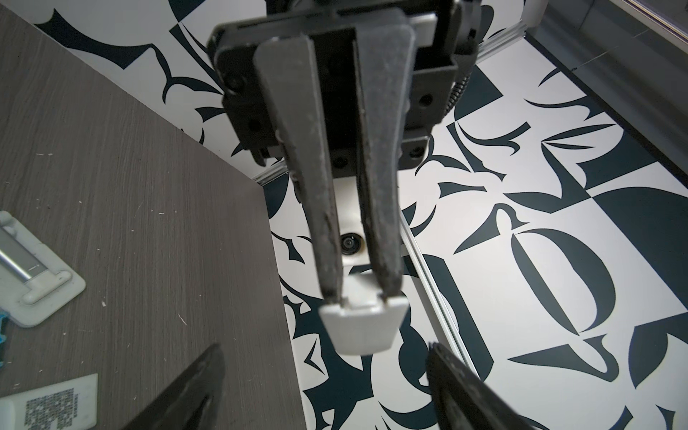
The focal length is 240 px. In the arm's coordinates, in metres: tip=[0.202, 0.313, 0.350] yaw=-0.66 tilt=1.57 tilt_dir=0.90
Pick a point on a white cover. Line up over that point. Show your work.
White cover: at (363, 327)
Going straight down, the gripper lands: below the image
Gap right in the image ≈ -0.022 m
Gap up in the image ≈ -0.014 m (measured parallel to the ground, though from here the point appears above the landing spot)
Image right, in the arm's axes = (cos(yaw), sin(yaw)) = (cos(-0.66), sin(-0.66)) = (0.790, -0.613)
Image up, in the arm's axes = (-sin(yaw), cos(yaw)) = (0.613, 0.790)
Move = gap right × image right + gap up × image up = -0.022 × (0.790, -0.613) + (-0.014) × (0.613, 0.790) = (-0.026, 0.002) m
Target = tip + move = (0.202, 0.313) + (-0.026, 0.002) = (0.176, 0.315) m
Length of the move = √((-0.026)² + 0.002²) = 0.026 m
Lined up before the move (within 0.02 m)? 0.026 ≥ 0.02, so no
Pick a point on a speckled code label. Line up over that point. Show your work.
Speckled code label: at (52, 411)
Going straight down, the gripper lands: below the image
Gap right in the image ≈ 0.021 m
Gap up in the image ≈ 0.069 m
Image right, in the arm's axes = (cos(yaw), sin(yaw)) = (cos(-0.66), sin(-0.66)) = (0.790, -0.613)
Image up, in the arm's axes = (-sin(yaw), cos(yaw)) = (0.613, 0.790)
Move = gap right × image right + gap up × image up = 0.021 × (0.790, -0.613) + 0.069 × (0.613, 0.790) = (0.059, 0.042) m
Target = tip + move = (0.202, 0.313) + (0.059, 0.042) = (0.261, 0.355) m
Length of the move = √(0.059² + 0.042²) = 0.072 m
Lined up before the move (within 0.02 m)? 0.072 ≥ 0.02, so no
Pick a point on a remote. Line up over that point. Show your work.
Remote: at (86, 394)
Going straight down, the gripper lands: below the image
Gap right in the image ≈ 0.038 m
Gap up in the image ≈ 0.091 m
Image right, in the arm's axes = (cos(yaw), sin(yaw)) = (cos(-0.66), sin(-0.66)) = (0.790, -0.613)
Image up, in the arm's axes = (-sin(yaw), cos(yaw)) = (0.613, 0.790)
Move = gap right × image right + gap up × image up = 0.038 × (0.790, -0.613) + 0.091 × (0.613, 0.790) = (0.086, 0.049) m
Target = tip + move = (0.202, 0.313) + (0.086, 0.049) = (0.288, 0.362) m
Length of the move = √(0.086² + 0.049²) = 0.099 m
Lined up before the move (within 0.02 m)? 0.099 ≥ 0.02, so no
